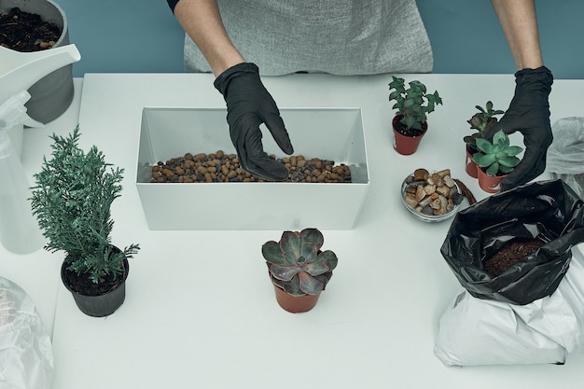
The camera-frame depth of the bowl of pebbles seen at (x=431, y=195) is 1.79 meters.
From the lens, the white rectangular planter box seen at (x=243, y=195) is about 1.71 meters away.
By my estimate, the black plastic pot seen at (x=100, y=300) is 1.64 meters from the camera.
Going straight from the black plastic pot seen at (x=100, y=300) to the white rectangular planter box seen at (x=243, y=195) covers 0.28 meters.
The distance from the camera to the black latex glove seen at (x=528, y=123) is 1.77 meters.
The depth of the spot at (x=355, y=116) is 1.82 meters.
